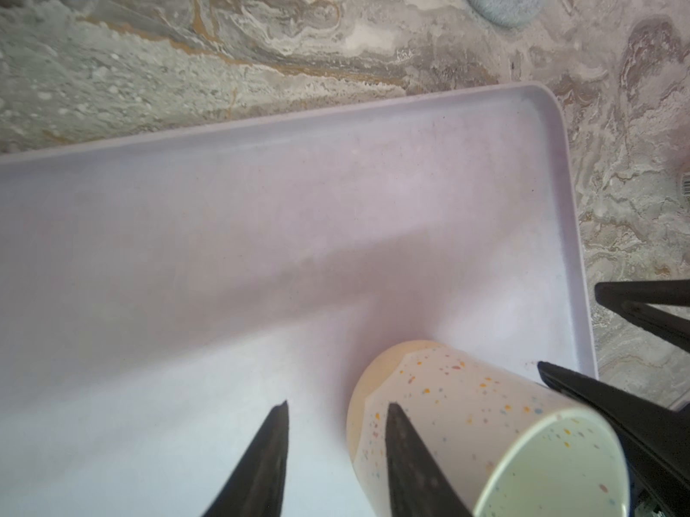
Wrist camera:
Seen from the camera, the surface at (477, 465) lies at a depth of 9.3 cm.
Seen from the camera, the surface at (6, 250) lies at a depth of 11.0 cm.
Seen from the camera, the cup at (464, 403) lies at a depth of 11.1 cm.
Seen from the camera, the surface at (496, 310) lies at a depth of 21.8 cm.
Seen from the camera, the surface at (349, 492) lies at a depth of 17.5 cm.
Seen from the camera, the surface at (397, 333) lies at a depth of 18.5 cm.
